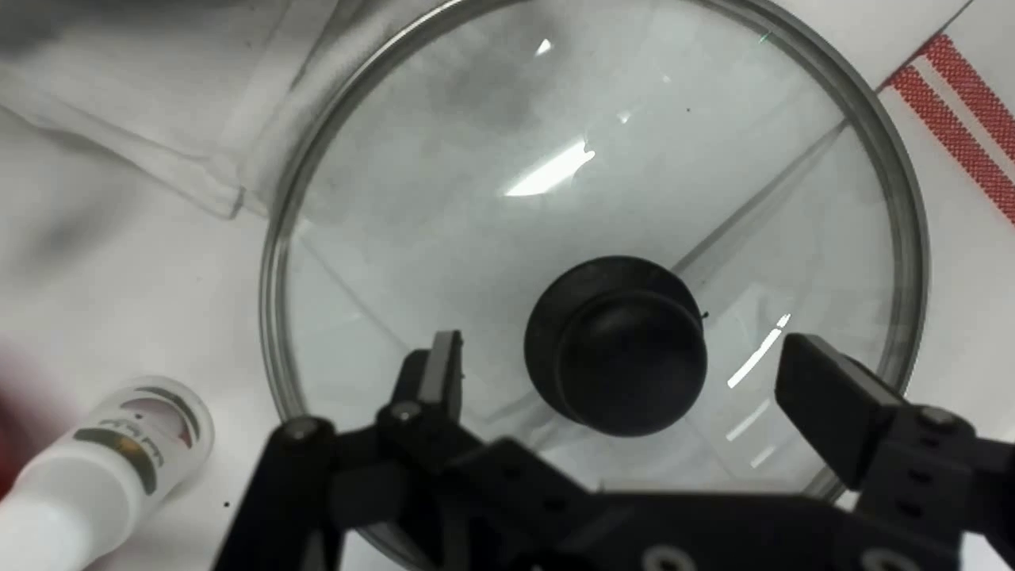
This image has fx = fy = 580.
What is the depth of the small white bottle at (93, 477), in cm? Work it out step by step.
True size ≈ 3.7 cm
Endpoints: (60, 437), (136, 528)
Size in pixels = sqrt((136 - 60)^2 + (528 - 437)^2) = 119 px
Depth = focal length * true size / size in pixels = 580 * 3.7 / 119 = 18.0 cm
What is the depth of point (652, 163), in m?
0.216
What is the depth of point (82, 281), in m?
0.223
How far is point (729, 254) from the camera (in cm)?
22.4
